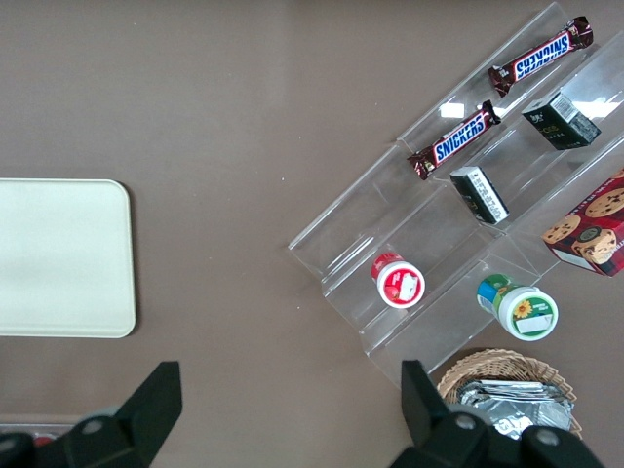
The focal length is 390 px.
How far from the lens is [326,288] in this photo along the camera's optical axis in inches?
24.05

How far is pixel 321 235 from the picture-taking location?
605 millimetres

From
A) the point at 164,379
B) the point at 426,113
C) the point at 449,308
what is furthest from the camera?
the point at 426,113

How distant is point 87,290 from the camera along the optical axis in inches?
24.81

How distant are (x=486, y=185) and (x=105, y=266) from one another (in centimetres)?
57.1

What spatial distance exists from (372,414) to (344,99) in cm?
51.2

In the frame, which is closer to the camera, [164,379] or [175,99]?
[164,379]

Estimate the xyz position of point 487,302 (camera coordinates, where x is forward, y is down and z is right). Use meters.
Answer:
(0.434, 0.080, 0.189)

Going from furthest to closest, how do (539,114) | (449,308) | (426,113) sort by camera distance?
1. (426,113)
2. (449,308)
3. (539,114)

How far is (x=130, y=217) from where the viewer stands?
61.0 centimetres

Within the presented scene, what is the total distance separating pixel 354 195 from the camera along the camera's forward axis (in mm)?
594

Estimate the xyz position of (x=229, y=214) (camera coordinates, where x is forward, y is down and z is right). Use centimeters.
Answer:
(60.8, -2.5, -13.9)

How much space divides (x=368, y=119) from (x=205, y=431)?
58.3cm

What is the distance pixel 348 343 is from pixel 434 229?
0.230 metres

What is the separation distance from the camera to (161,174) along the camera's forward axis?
1.976ft

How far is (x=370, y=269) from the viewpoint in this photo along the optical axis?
1.947ft

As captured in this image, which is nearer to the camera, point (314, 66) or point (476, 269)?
point (476, 269)

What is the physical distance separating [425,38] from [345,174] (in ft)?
0.738

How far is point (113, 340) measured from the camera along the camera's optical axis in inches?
25.35

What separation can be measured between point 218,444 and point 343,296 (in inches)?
13.49

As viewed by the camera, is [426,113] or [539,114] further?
[426,113]

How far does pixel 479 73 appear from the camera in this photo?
1.839ft

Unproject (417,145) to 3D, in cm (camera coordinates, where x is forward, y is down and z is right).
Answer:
(57.6, -12.7, 14.9)
